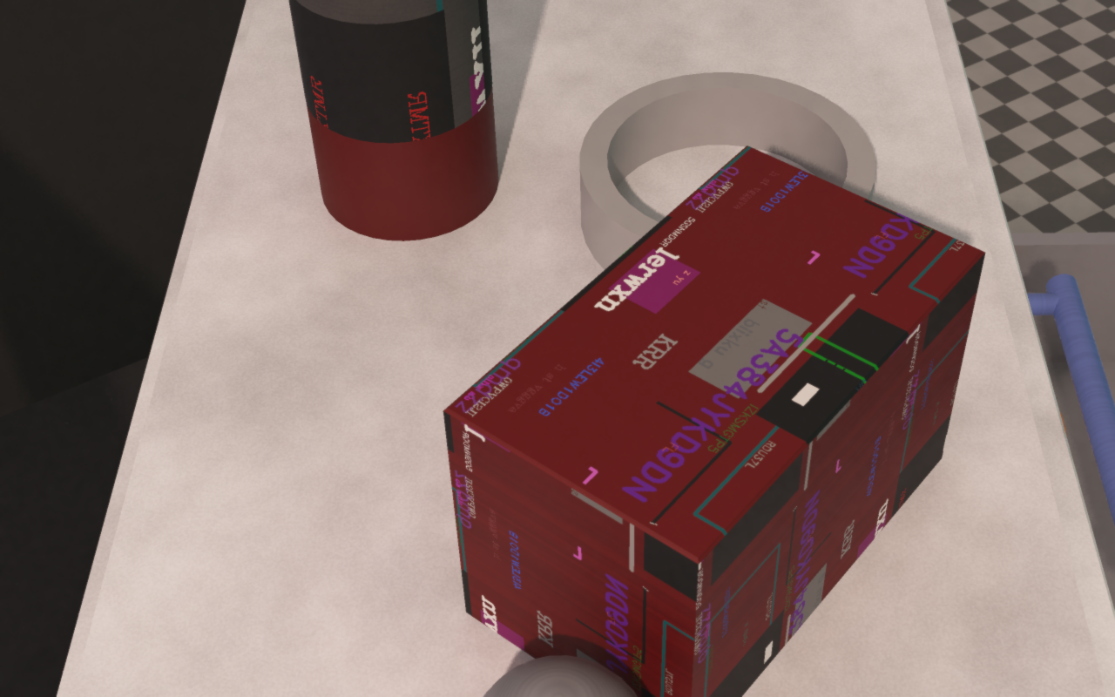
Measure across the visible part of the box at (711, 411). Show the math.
Physical size ≈ 14.5 cm
Endpoints: (515, 645), (884, 206)
Size in pixels = √((884 - 515)² + (645 - 206)²) = 573 px
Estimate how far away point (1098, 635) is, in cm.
42.4
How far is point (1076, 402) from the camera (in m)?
0.747
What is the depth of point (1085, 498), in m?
0.706
